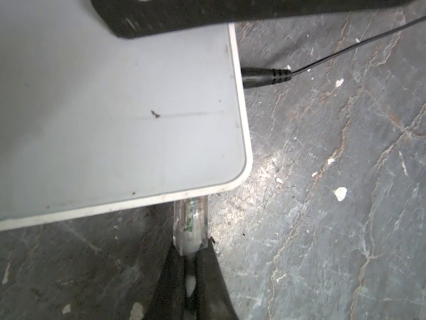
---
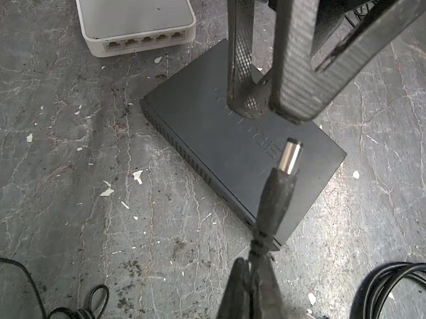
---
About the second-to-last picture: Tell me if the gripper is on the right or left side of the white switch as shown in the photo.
Right
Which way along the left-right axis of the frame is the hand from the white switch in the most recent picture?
Right
